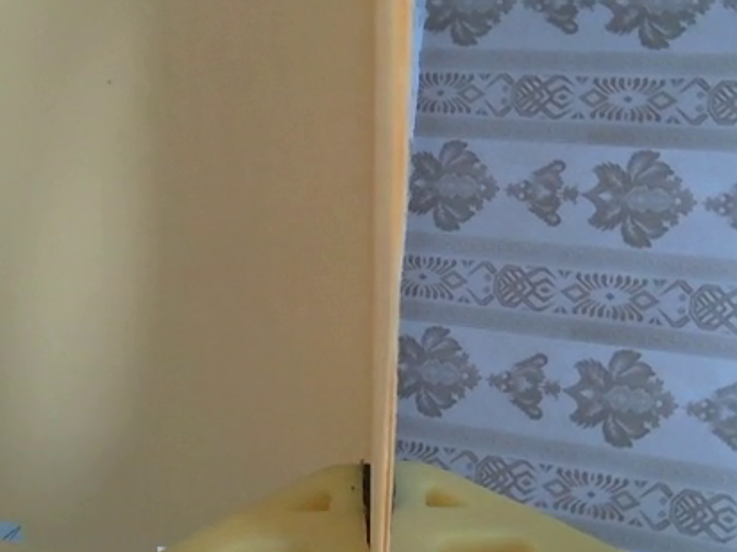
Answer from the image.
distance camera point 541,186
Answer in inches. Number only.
20.1
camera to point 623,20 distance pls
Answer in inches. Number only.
19.3
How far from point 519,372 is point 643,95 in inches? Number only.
8.6
